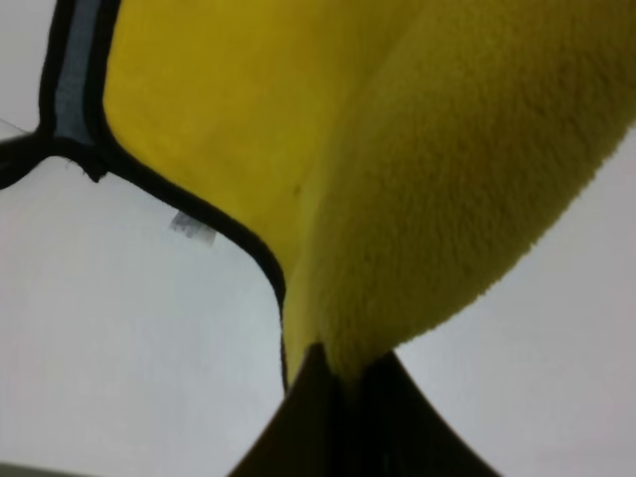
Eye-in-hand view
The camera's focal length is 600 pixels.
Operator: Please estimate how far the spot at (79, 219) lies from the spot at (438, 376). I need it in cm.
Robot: Approx. 18.5 cm.
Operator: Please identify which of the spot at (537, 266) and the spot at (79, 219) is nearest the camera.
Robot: The spot at (537, 266).
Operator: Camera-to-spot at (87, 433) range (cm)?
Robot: Approx. 32.1 cm.
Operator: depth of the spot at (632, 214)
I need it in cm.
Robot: Approx. 23.9 cm.
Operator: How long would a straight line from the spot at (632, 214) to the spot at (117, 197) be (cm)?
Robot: Approx. 22.2 cm.
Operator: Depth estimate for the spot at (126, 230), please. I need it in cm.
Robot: Approx. 28.9 cm.
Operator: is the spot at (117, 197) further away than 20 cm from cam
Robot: Yes.
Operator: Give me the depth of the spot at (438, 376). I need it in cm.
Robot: Approx. 27.1 cm.
